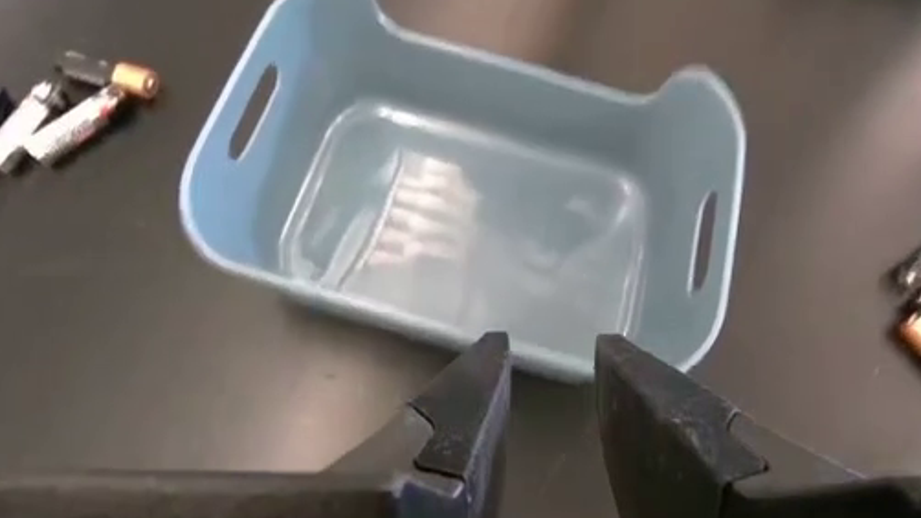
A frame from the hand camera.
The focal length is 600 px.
L/R of the silvery-white battery at [0, 155] w.r.t. gripper = left
sideways alignment to the blue bin at [461, 193] = 2.9 centimeters to the left
the silvery-white battery at [0, 155] vertical alignment error from the gripper's centerline, hand camera = 0.7 centimeters up
the silvery-white battery at [0, 155] along-axis offset from the jaw tips = 18.3 centimeters
